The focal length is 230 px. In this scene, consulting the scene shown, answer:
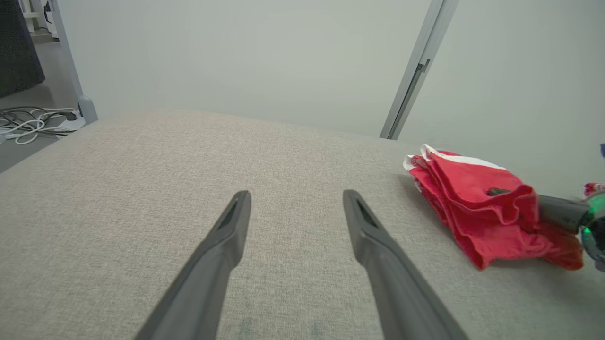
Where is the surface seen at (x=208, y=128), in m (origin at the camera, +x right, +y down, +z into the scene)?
(-0.154, -0.086, 0.384)

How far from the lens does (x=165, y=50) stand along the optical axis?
65.8 centimetres

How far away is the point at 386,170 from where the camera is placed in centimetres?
34.2

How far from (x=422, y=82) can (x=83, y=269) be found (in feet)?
2.760

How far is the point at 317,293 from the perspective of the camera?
179 millimetres

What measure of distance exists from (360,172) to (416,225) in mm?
106

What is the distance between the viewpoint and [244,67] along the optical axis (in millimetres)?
683

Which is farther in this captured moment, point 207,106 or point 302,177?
point 207,106

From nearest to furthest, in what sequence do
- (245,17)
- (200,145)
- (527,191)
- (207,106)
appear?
(527,191), (200,145), (245,17), (207,106)

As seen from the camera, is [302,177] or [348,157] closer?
[302,177]

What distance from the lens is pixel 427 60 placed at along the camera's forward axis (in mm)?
665

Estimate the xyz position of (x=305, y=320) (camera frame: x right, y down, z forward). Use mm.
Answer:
(3, 101, 164)

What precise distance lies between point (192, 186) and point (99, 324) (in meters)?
0.139

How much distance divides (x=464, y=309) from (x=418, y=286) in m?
0.182

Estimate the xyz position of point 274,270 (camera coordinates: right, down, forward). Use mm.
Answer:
(-22, 74, 188)

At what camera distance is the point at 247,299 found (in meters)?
0.168

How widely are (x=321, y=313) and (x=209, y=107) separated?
29.11 inches

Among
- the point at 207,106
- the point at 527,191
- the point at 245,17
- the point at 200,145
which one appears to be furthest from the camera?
the point at 207,106

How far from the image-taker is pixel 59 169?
251mm

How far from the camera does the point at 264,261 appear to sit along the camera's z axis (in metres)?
0.193

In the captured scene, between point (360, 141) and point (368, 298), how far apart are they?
30.8 centimetres

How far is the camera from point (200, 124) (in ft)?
1.297

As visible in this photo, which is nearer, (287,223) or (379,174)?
(287,223)
